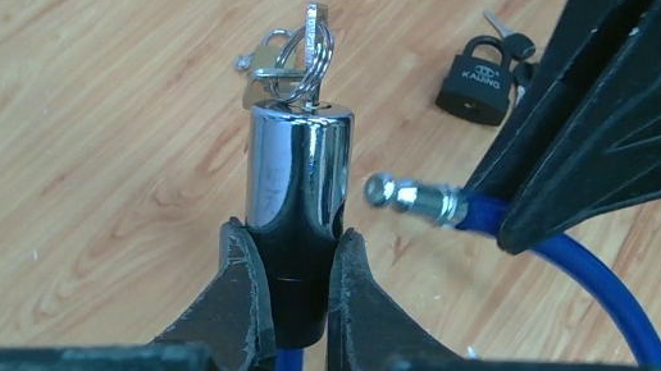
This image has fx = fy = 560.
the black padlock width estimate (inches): 2.0
